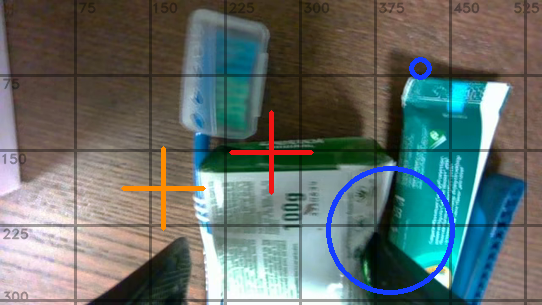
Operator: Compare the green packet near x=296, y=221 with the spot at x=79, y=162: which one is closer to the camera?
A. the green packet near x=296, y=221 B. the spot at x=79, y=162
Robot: A
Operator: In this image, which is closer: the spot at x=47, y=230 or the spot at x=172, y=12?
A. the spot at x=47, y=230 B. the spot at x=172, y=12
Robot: B
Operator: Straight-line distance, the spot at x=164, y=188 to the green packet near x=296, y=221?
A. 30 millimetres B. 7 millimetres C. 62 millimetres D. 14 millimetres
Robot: C
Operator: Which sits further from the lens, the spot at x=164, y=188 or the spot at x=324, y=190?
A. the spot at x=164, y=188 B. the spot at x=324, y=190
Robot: A
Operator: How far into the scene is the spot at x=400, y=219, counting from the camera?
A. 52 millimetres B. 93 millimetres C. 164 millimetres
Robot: B
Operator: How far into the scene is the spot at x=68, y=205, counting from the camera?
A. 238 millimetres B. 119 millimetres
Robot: B
